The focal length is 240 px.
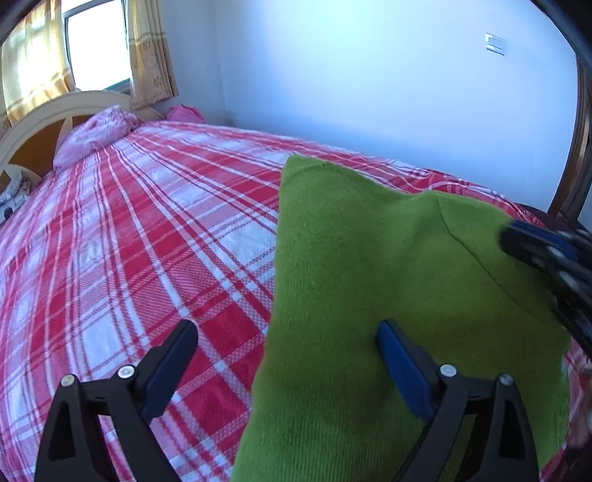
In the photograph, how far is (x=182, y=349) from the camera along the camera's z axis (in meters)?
0.086

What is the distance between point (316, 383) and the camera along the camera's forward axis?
8.5 cm

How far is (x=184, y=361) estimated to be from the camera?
8.5 centimetres

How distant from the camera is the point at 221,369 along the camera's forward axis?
0.134m

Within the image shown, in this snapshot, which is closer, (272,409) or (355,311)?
(272,409)

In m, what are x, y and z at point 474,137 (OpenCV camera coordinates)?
(0.802, -0.480, 0.773)

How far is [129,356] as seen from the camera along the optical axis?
0.134 meters

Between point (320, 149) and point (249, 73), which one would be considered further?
point (249, 73)

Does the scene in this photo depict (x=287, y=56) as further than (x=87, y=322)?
Yes

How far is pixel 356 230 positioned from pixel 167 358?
13.0 centimetres

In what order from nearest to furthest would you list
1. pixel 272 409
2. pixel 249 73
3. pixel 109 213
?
pixel 272 409, pixel 109 213, pixel 249 73

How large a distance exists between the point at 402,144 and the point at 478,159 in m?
0.406

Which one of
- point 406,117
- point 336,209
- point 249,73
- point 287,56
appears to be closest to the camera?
point 336,209

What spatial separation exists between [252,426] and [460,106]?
1213mm

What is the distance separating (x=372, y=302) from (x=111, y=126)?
1420 mm

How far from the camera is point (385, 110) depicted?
1020mm

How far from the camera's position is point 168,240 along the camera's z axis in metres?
0.234

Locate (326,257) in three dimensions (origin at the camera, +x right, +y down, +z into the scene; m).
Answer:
(0.017, 0.009, 0.133)

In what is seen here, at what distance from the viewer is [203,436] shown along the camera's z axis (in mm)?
99

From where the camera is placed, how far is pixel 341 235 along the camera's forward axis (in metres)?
0.147

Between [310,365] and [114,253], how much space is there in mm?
270

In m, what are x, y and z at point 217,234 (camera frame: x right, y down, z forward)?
(-0.080, -0.008, 0.233)

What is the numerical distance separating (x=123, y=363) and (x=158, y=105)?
181.6 centimetres
